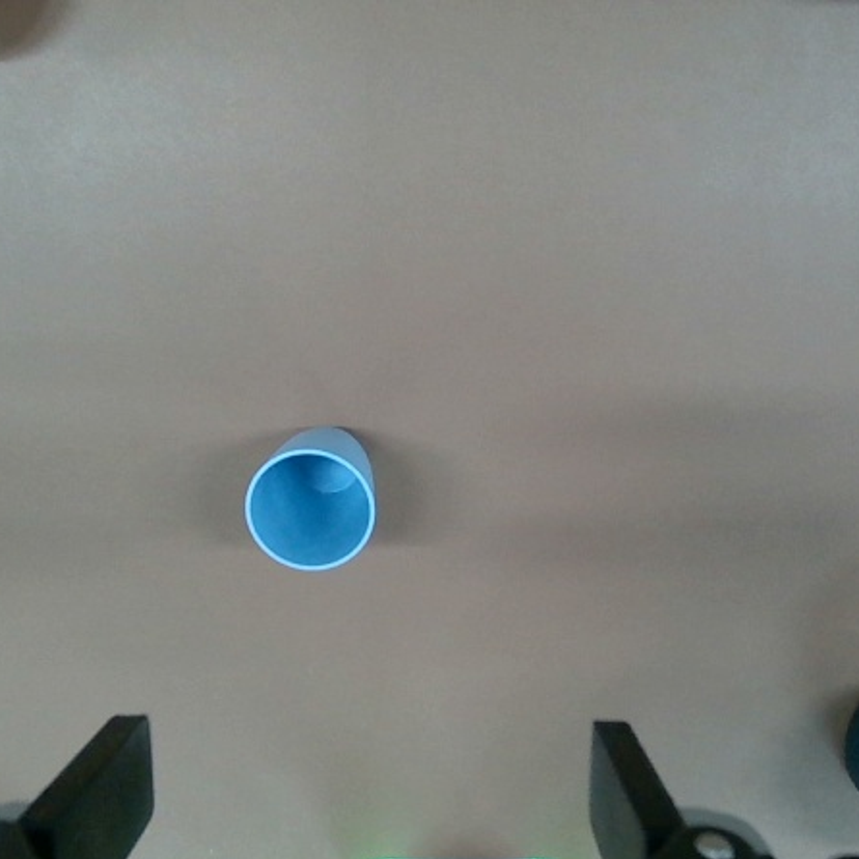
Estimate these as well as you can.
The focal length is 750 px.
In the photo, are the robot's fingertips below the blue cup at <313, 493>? Yes.
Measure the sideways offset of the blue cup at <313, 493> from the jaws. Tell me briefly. Best guess: 0.069 metres to the left.
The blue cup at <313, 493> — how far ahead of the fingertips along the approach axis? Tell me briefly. About 0.387 metres along the axis.
